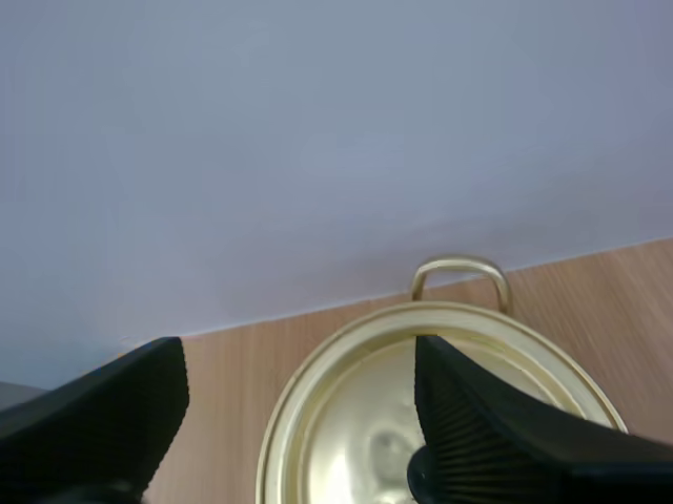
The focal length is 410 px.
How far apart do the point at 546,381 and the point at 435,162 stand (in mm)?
117

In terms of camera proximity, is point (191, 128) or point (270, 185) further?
point (270, 185)

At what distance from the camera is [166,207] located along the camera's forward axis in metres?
0.193

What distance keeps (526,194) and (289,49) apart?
0.491 feet

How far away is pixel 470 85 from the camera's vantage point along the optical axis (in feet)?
0.502

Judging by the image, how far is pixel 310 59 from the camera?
136 mm

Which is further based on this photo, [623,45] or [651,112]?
[651,112]

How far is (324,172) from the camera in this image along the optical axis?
0.186m

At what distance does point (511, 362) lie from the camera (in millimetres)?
202

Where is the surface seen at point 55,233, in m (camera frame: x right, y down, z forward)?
(-0.142, -0.009, 0.199)

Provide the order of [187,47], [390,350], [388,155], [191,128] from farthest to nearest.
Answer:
[390,350]
[388,155]
[191,128]
[187,47]

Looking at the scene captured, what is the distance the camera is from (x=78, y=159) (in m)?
0.161

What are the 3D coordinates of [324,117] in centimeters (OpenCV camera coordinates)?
(-0.8, -5.2, 15.8)

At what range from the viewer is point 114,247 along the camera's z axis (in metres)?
0.216

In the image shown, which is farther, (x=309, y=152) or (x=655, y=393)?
(x=655, y=393)

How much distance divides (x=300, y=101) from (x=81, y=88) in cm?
7.3

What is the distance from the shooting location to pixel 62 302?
0.263 m

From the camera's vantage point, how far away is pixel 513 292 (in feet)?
0.957

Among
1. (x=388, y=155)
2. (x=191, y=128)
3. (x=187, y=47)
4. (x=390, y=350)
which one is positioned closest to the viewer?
(x=187, y=47)

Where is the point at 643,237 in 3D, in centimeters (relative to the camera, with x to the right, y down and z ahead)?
(20.7, -0.9, 28.0)

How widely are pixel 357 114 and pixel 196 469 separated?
0.889 feet

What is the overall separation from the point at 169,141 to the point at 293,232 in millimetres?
85

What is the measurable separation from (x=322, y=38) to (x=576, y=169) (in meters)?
0.148
